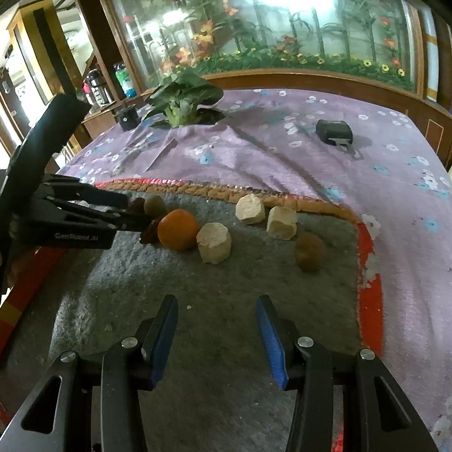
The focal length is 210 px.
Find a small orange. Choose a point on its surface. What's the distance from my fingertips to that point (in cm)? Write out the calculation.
Where the fingertips would meet: at (215, 306), depth ≈ 12.9 cm
Small orange: at (177, 229), depth ≈ 16.4 cm
Forward = object depth - fingertip depth = 16.4 - 12.9 = 3.5 cm
Right of the fingertips ≈ -2.9 cm
Down from the fingertips ≈ -5.0 cm
Straight-line distance = sqrt(forward^2 + right^2 + down^2) = sqrt(3.5^2 + (-2.9)^2 + (-5.0)^2) = 6.8 cm
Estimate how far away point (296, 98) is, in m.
0.39
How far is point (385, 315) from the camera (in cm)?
10.8
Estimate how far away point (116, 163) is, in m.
0.35
